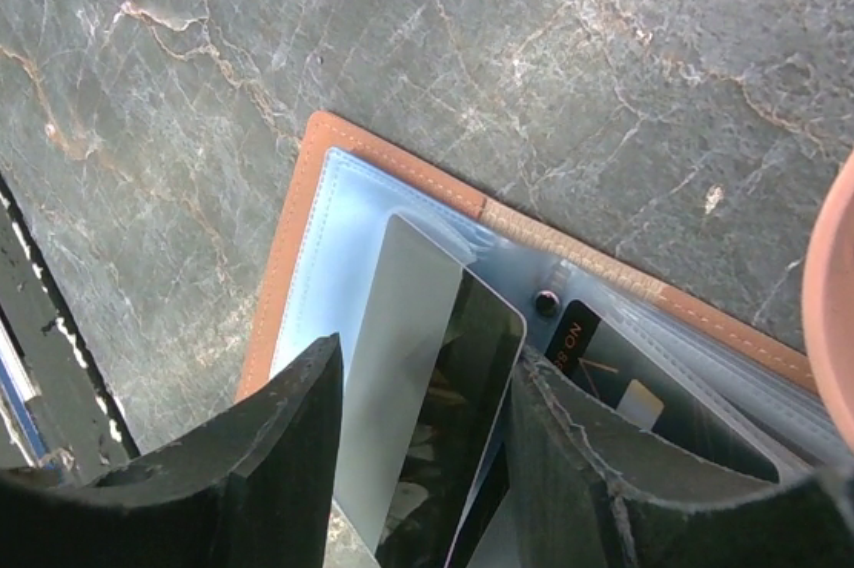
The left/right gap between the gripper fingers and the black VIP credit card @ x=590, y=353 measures 0.036 m to the right.
